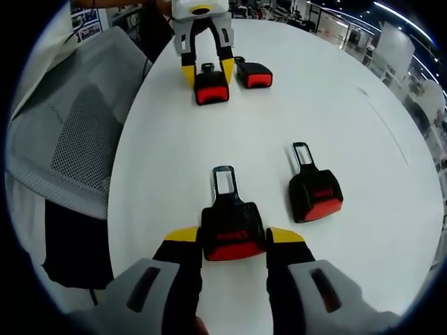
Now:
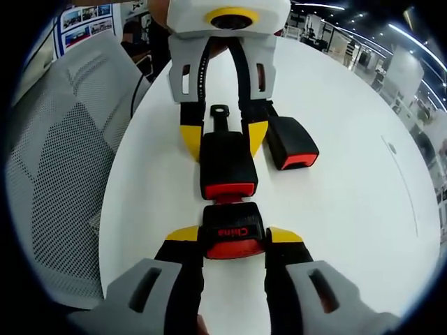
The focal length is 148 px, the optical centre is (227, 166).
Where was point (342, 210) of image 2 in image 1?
[303, 112]
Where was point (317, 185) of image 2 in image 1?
[278, 97]
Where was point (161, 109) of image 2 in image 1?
[166, 70]
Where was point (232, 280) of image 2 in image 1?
[216, 143]
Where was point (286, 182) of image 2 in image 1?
[253, 94]
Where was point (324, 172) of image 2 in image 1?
[284, 92]
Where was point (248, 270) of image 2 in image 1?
[228, 136]
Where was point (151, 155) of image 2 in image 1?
[161, 92]
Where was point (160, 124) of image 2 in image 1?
[166, 78]
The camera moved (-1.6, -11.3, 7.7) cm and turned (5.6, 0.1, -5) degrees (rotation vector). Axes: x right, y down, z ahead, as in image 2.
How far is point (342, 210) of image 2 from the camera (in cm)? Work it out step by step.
Same point in image 1: (303, 112)
Lens distortion: too large to triangulate
Depth by eye ~ 14.1 cm
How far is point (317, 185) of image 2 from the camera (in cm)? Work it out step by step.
Same point in image 1: (278, 97)
Lens distortion: too large to triangulate
Depth by eye ~ 16.1 cm
